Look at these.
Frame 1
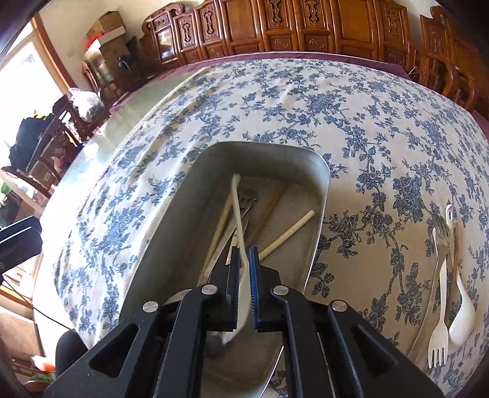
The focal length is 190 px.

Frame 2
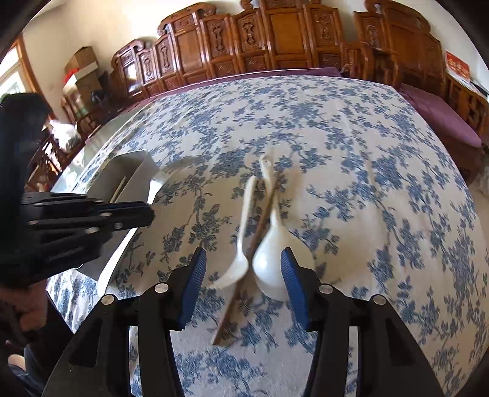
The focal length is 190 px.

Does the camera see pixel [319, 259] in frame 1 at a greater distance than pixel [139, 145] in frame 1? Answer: No.
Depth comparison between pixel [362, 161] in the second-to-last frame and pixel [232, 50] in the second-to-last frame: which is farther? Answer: Pixel [232, 50] in the second-to-last frame.
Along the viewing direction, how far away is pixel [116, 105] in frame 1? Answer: About 42.3 inches.
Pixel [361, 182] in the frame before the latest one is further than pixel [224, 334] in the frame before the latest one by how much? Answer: About 1.7 inches.
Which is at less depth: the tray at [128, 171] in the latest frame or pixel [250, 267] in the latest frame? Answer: Pixel [250, 267] in the latest frame.
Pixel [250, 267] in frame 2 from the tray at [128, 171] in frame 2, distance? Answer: About 11.8 inches.
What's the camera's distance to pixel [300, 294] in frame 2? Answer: About 3.1 inches.
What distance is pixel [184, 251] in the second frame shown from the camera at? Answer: About 7.9 inches.
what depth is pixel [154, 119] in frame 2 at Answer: About 19.9 inches.
